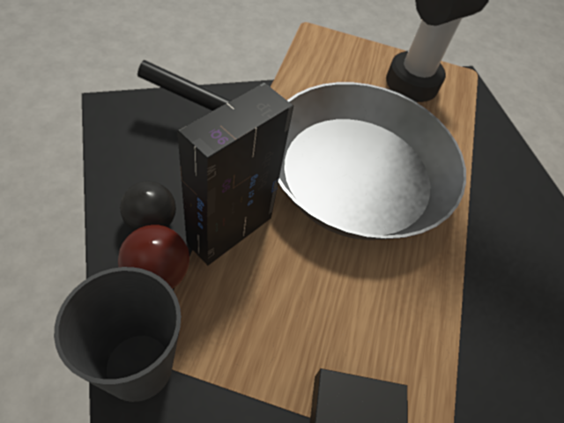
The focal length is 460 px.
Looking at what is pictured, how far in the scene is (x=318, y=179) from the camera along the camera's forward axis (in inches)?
22.45

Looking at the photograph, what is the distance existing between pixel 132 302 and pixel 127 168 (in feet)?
0.694

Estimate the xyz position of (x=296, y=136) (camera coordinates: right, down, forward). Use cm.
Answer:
(1.9, -9.8, 60.5)

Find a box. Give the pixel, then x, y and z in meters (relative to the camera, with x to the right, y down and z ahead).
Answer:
[232,169], at (-0.041, -0.035, 0.386)

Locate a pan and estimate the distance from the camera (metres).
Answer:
(357,157), 0.599 metres

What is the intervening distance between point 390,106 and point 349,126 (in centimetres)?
6.1

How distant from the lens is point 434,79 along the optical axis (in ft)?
2.162

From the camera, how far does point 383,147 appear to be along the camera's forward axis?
615 mm

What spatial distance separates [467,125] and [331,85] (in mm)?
211

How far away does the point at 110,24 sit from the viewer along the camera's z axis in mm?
1961

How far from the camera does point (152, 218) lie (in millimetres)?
464

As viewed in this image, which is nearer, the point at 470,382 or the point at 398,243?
the point at 470,382

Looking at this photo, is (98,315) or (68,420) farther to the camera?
(68,420)

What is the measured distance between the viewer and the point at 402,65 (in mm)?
668

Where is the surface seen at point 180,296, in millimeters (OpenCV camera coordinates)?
(-102, 86, 467)

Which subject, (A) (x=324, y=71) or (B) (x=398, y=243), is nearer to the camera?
(B) (x=398, y=243)

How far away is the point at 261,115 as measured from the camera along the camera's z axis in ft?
1.241

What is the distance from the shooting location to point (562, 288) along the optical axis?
0.532 m

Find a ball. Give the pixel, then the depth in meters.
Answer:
(156,253), 0.419 meters

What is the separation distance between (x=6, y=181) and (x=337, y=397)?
1.426 metres
